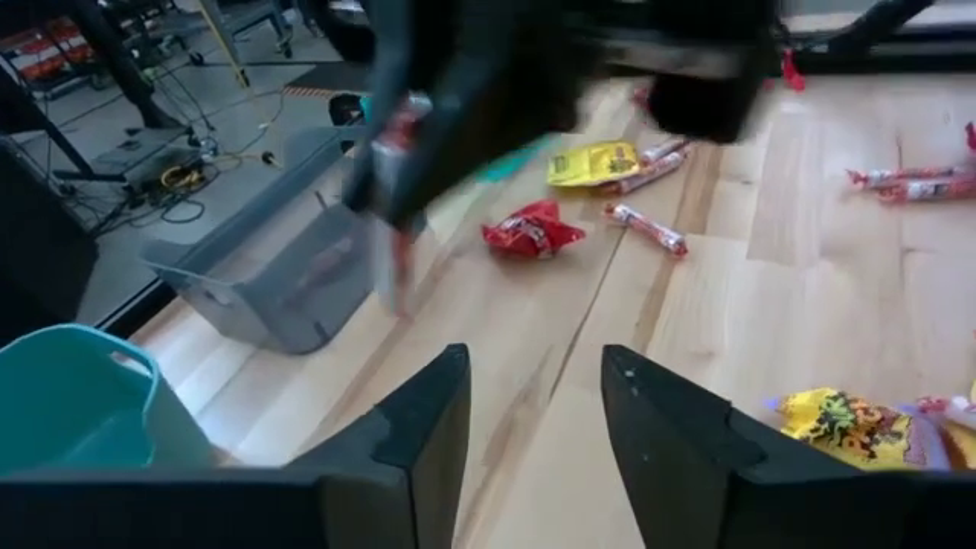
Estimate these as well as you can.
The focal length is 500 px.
The red packet @ 529,235 closer than 60 cm to the fingertips? True or false? Answer: true
Which side of the fingers is the teal bin @ 93,412 on, and how far over? Use centimeters. Reply in plain English. Answer: Compared with the fingertips, the teal bin @ 93,412 sits off to the side by 28.2 cm left.
left/right + up/down from the tool axis to the yellow packet @ 601,162
Use centimeters. Reply in plain English. Answer: The lateral and vertical move bringing the gripper in line with the yellow packet @ 601,162 is 8.6 cm right and 0.3 cm up.
For pointing straight at the teal bin @ 93,412, is the needed shift up or down in the camera frame? Reply in plain English. Answer: To line up on the teal bin @ 93,412, the camera view shows the gripper should go down.
